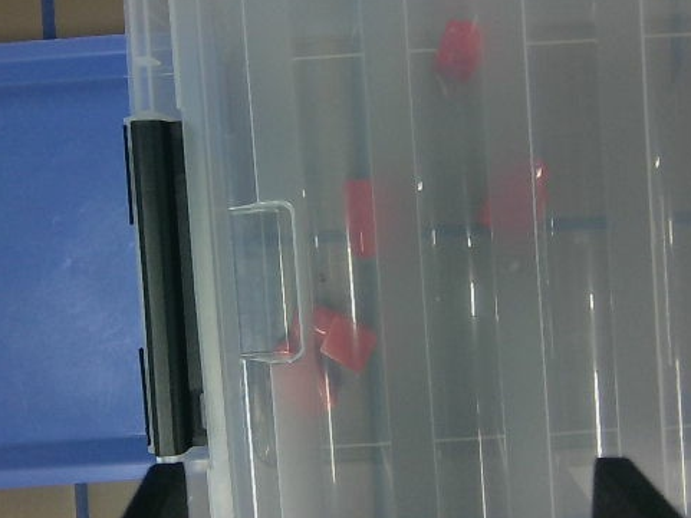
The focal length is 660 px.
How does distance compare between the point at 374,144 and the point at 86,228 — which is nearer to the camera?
the point at 374,144

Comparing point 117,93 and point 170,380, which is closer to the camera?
point 170,380

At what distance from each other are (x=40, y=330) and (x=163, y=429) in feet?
0.827

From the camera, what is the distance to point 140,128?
30.8 cm

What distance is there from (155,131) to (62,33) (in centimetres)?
26.0

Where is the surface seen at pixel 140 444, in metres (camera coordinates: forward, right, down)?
(0.528, -0.162, 0.146)

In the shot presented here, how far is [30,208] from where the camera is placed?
51.4cm

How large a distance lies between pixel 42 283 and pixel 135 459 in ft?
0.511

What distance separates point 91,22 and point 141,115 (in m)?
0.245

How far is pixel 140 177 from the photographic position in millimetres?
311

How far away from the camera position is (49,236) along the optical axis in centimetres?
51.7

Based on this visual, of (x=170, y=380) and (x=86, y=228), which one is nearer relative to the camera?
(x=170, y=380)

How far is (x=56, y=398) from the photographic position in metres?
0.529

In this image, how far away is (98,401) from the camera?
52.9cm

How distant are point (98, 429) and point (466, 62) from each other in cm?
40.1

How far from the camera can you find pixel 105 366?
52.7cm

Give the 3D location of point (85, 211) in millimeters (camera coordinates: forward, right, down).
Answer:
(515, -203, -37)

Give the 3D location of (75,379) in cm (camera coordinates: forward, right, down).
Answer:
(52.7, -21.4, 9.5)

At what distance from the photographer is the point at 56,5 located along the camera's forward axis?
1.649ft

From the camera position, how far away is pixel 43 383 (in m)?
0.528

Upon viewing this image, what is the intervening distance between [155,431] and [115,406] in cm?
22.6
